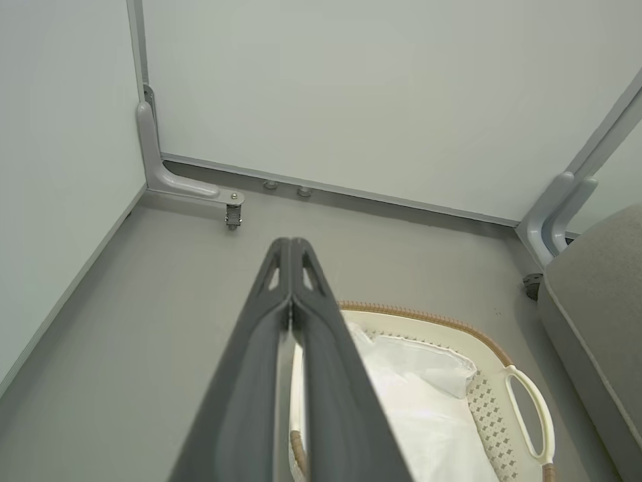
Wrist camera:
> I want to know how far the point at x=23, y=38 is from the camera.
304mm
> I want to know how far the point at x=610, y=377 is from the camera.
535mm
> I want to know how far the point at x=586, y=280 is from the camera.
616mm
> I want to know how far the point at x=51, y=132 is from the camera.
375mm
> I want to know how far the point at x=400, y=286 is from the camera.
771mm
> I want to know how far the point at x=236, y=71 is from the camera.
688mm
